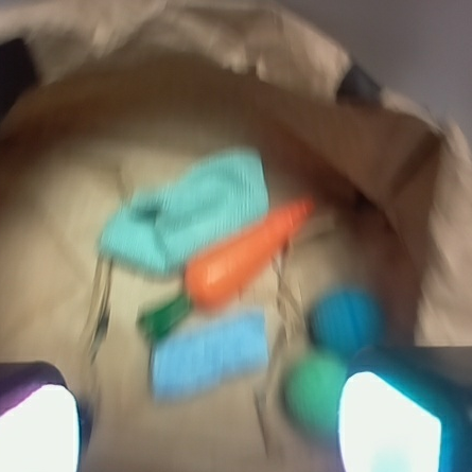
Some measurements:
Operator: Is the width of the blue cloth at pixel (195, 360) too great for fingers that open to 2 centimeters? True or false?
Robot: True
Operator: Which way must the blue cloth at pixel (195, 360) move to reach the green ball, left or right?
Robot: Right
